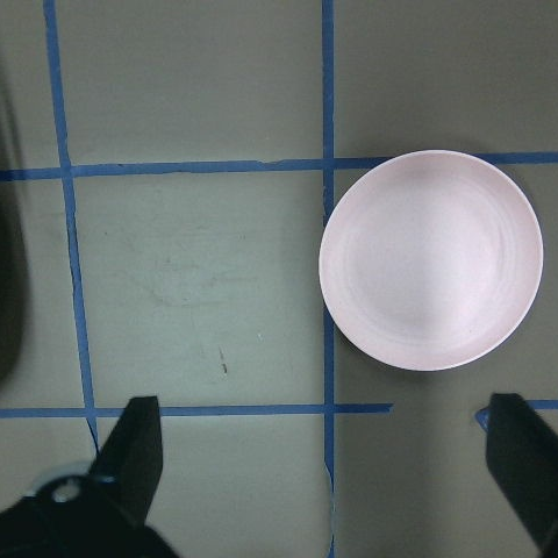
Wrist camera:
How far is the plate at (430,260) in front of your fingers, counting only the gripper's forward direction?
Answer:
0.351m
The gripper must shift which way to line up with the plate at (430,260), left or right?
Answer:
right
